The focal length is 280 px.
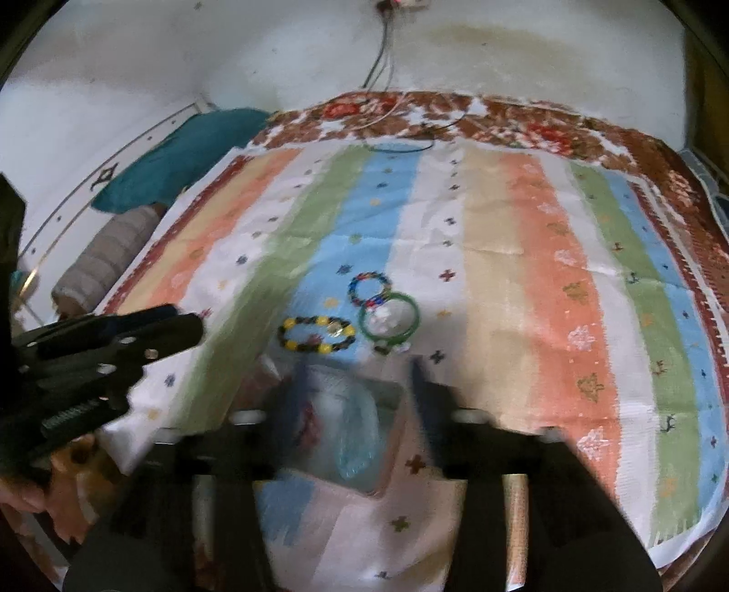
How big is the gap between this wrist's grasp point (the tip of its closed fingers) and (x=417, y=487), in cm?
15.6

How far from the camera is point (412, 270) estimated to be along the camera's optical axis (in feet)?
1.21

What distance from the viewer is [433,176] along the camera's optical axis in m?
0.52

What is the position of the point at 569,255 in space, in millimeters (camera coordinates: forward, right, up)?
(343, 316, 65)

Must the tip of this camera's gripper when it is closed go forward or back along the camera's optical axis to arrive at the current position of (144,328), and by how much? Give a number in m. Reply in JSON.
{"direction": "back", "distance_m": 0.027}

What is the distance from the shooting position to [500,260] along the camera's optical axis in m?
0.35

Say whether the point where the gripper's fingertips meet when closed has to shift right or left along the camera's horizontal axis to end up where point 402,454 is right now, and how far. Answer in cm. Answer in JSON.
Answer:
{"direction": "right", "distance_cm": 3.4}

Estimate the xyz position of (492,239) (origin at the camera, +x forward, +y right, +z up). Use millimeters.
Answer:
(382, 193, 87)

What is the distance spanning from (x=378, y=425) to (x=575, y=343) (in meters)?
0.26

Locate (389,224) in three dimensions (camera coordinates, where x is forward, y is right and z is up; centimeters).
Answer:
(43.5, 4.1, 11.7)

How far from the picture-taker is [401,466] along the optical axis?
0.22m

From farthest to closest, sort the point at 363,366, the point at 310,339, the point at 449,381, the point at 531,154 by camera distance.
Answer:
the point at 531,154
the point at 310,339
the point at 363,366
the point at 449,381

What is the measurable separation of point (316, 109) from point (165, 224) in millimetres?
668

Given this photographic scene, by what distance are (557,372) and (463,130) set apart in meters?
0.68

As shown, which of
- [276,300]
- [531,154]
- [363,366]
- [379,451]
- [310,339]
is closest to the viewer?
[379,451]

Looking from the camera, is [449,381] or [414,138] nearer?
[449,381]

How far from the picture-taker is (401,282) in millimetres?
360

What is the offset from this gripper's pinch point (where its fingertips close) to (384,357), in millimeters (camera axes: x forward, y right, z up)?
(171, 21, -28)

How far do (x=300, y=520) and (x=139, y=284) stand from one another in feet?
1.80

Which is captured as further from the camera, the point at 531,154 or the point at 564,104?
the point at 564,104

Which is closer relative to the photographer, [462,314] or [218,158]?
[462,314]

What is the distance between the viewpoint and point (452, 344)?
0.959 feet

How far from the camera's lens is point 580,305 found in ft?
0.96

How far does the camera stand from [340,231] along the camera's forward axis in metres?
0.45

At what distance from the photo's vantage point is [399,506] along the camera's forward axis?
19.1 cm

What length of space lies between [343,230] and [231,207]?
320mm

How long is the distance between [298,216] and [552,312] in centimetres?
44.7
